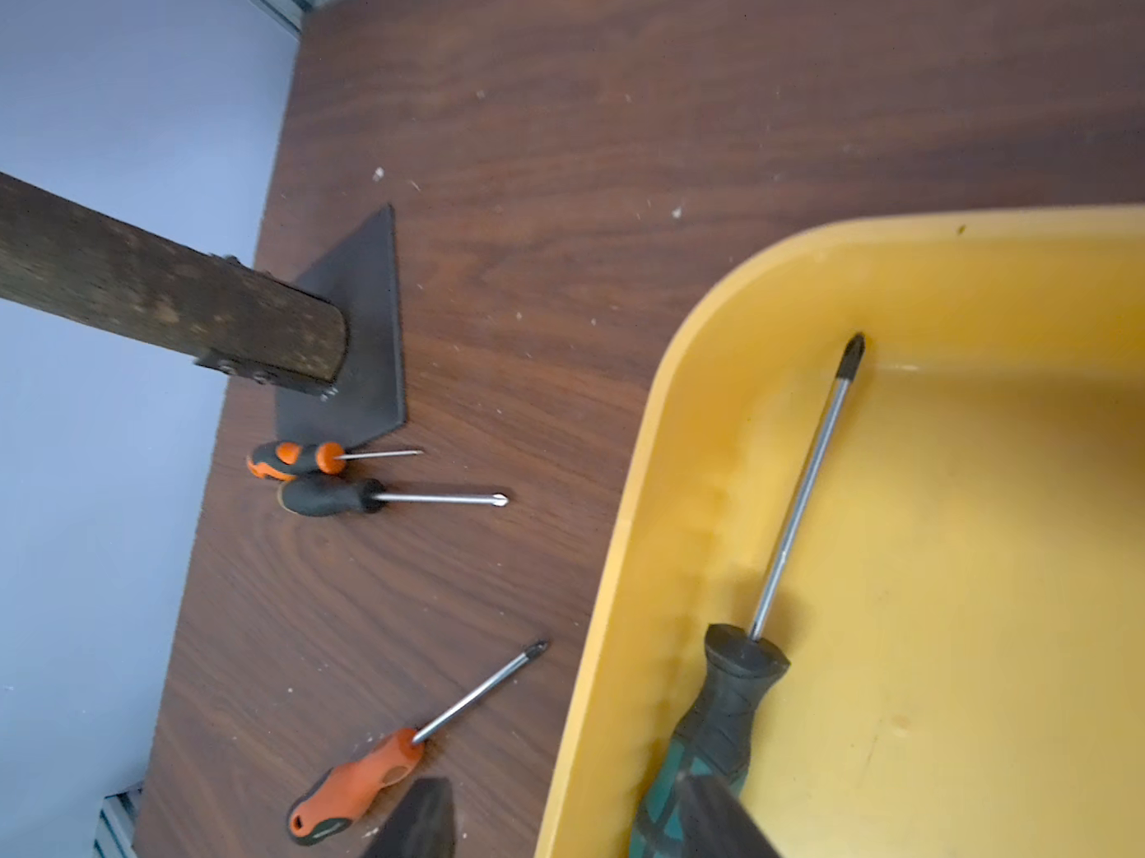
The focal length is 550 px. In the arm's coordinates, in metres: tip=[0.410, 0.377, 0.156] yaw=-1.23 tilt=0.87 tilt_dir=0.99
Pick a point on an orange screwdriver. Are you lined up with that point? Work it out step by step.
Orange screwdriver: at (338, 799)
Where the gripper would land if it went straight down: (735, 720)
Offset right in the picture ≈ -0.217 m
Offset up in the picture ≈ -0.062 m
Picture right, in the arm's axes = (cos(yaw), sin(yaw)) = (cos(-1.23), sin(-1.23)) = (0.334, -0.942)
Picture up, in the arm's axes = (-sin(yaw), cos(yaw)) = (0.942, 0.334)
Move = offset right × picture right + offset up × picture up = -0.217 × (0.334, -0.942) + (-0.062) × (0.942, 0.334) = (-0.131, 0.184) m
Goal = tip + move = (0.410, 0.377) + (-0.131, 0.184) = (0.279, 0.561) m
Distance to move = √((-0.131)² + 0.184²) = 0.226 m
Lined up (within 0.02 m)? 0.226 ≥ 0.02, so no
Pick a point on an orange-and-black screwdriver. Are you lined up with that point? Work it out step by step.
Orange-and-black screwdriver: at (283, 460)
Where the gripper would land if it went straight down: (735, 720)
Offset right in the picture ≈ -0.289 m
Offset up in the picture ≈ 0.123 m
Picture right, in the arm's axes = (cos(yaw), sin(yaw)) = (cos(-1.23), sin(-1.23)) = (0.334, -0.942)
Picture up, in the arm's axes = (-sin(yaw), cos(yaw)) = (0.942, 0.334)
Move = offset right × picture right + offset up × picture up = -0.289 × (0.334, -0.942) + 0.123 × (0.942, 0.334) = (0.019, 0.313) m
Goal = tip + move = (0.410, 0.377) + (0.019, 0.313) = (0.429, 0.690) m
Distance to move = √(0.019² + 0.313²) = 0.314 m
Lined up (within 0.02 m)? 0.314 ≥ 0.02, so no
